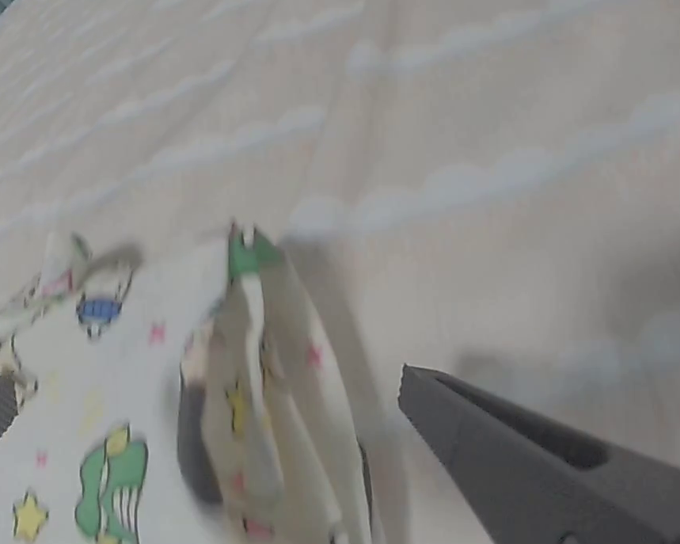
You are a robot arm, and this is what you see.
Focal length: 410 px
Of the point at column 84, row 136 and the point at column 264, row 260, the more remote from the camera is the point at column 84, row 136.
Comparing the point at column 96, row 504 with the point at column 150, row 198, the nearer to the camera is the point at column 96, row 504.
Relative to the camera, the point at column 252, row 543 sits at a depth of 4.0 inches.
